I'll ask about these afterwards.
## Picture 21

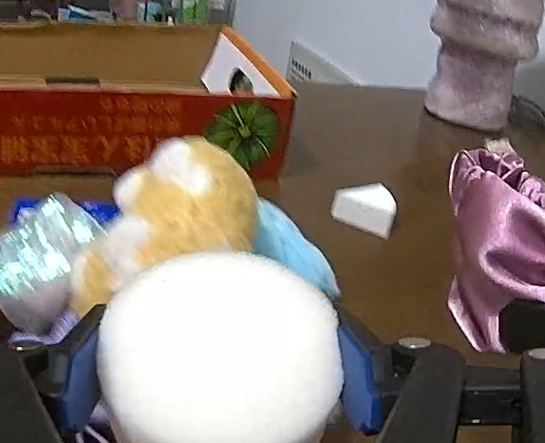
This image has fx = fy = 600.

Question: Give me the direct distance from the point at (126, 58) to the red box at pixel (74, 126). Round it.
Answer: 23 centimetres

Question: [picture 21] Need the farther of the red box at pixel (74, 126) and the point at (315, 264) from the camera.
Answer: the red box at pixel (74, 126)

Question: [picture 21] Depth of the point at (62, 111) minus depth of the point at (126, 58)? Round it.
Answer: -21 centimetres

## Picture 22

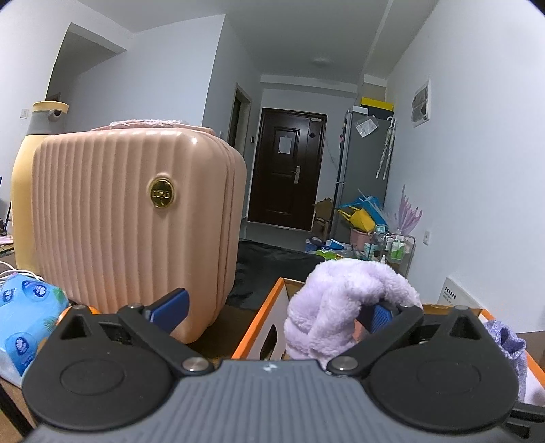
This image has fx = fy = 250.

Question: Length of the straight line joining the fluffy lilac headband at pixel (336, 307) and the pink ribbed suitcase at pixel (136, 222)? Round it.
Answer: 20 centimetres

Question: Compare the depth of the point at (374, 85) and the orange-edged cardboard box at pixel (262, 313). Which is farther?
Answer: the point at (374, 85)

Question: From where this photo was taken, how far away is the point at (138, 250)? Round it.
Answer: 22 centimetres

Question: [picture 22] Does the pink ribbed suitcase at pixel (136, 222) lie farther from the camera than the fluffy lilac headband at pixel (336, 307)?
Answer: yes

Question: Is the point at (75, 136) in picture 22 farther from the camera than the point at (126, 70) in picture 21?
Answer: no

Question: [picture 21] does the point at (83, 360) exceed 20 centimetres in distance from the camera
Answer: no

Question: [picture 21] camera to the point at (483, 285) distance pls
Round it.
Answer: 19 centimetres

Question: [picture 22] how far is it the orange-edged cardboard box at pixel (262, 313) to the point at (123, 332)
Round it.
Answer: 17 centimetres

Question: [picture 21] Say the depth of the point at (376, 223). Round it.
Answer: 42 centimetres

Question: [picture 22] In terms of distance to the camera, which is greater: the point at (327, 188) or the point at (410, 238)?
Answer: the point at (327, 188)

